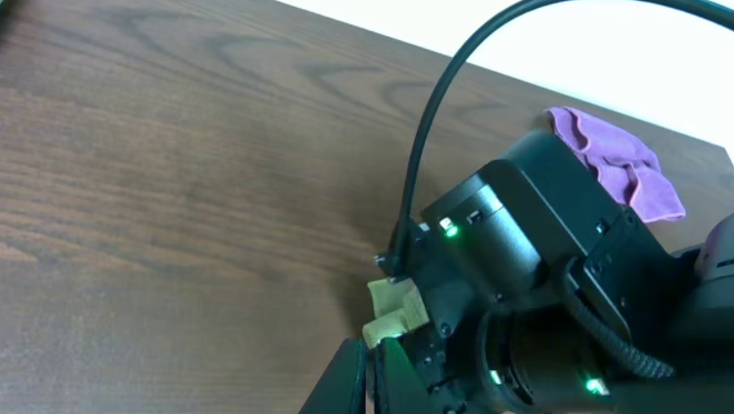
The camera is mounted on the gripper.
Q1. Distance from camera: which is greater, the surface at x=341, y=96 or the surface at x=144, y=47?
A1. The surface at x=341, y=96.

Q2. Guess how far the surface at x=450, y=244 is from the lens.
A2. ~18.4 cm.

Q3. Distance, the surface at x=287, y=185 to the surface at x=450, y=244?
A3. ~25.6 cm.

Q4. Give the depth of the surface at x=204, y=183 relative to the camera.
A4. ~37.4 cm.

